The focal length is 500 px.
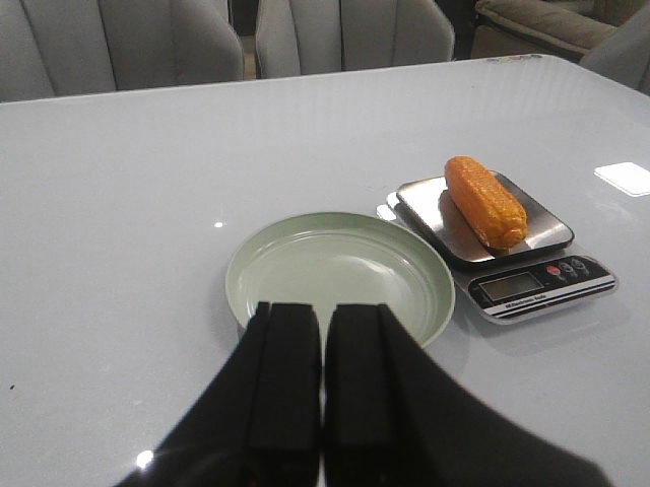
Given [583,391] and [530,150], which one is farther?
[530,150]

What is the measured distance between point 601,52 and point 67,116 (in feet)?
3.322

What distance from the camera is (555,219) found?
505 millimetres

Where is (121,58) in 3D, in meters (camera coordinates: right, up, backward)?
(-0.440, 0.350, -1.081)

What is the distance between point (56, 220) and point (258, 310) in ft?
1.671

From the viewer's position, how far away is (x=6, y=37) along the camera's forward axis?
0.917 metres

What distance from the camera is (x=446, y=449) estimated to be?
0.067 m

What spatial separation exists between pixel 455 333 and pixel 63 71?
0.960m

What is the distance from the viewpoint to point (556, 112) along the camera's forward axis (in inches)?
32.90

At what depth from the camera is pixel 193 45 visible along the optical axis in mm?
1065

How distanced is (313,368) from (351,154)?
60.9 cm

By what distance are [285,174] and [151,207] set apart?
16.8cm

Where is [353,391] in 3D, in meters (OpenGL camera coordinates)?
(0.005, -0.030, -0.087)

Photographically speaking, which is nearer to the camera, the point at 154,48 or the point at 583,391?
the point at 583,391

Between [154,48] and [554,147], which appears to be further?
[154,48]

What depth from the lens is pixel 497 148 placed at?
718mm

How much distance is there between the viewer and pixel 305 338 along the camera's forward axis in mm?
98

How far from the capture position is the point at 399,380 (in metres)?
0.084

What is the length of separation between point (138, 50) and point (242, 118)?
0.459 m

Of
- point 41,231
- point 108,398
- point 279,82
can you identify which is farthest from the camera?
point 279,82

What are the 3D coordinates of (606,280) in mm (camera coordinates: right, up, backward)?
(254, -54, -454)

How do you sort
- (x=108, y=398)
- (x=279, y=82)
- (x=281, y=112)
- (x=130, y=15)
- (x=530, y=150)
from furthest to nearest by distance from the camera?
(x=130, y=15) → (x=279, y=82) → (x=281, y=112) → (x=530, y=150) → (x=108, y=398)

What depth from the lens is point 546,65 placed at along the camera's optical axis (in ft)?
3.405
